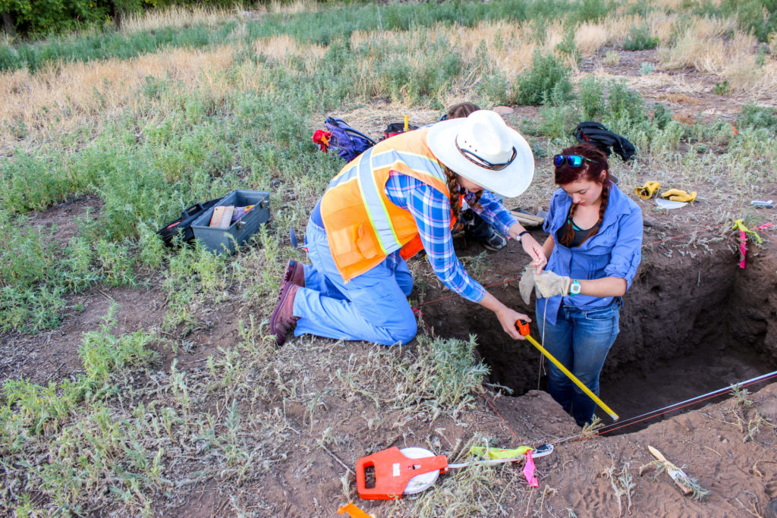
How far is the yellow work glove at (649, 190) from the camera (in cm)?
431.2
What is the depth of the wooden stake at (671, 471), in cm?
230.7
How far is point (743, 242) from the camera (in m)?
3.80
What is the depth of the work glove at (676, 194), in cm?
424.2
